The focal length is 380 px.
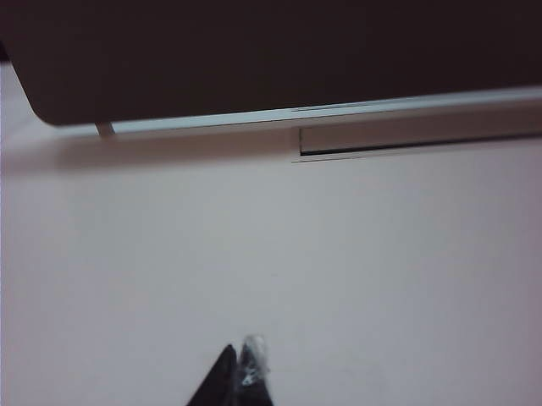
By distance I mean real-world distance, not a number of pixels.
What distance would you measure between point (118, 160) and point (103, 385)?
361mm

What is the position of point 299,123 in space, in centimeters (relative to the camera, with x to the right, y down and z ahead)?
(3.7, -12.3, 60.0)

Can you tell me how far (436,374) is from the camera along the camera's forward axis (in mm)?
230

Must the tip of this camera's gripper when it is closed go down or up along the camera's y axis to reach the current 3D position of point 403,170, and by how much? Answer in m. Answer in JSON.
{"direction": "up", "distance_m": 0.073}

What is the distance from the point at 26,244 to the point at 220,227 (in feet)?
0.641

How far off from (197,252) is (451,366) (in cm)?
21.9

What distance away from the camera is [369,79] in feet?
1.837

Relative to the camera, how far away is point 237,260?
0.336 m

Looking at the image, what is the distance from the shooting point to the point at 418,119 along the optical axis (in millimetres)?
568

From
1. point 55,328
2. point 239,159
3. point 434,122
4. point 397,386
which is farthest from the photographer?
point 434,122

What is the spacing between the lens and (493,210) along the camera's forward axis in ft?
1.195

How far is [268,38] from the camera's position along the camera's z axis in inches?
21.10

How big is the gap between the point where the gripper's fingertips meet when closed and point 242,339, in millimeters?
179

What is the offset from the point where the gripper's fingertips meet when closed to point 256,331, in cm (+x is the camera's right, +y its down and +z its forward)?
(-0.5, 5.4, 17.4)

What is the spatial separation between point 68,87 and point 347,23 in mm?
422

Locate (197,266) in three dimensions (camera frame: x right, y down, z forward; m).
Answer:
(-0.068, 0.056, 0.334)

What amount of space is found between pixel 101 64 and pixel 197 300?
1.414 feet

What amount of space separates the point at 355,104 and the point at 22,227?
0.461 m

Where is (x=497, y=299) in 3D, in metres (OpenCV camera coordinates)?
(0.157, 0.069, 0.273)

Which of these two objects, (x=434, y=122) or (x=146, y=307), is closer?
(x=146, y=307)

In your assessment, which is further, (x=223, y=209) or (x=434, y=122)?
(x=434, y=122)

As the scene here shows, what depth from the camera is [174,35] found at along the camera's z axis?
1.772 ft

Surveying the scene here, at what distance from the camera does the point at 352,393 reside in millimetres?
225

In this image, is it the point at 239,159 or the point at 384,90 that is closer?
the point at 239,159

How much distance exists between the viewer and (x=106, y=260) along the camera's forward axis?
1.156ft

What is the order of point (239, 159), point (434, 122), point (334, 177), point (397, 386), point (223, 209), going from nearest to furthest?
point (397, 386), point (223, 209), point (334, 177), point (239, 159), point (434, 122)

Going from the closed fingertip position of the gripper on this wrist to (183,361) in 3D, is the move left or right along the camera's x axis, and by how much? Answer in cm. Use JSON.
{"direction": "left", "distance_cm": 5.2}
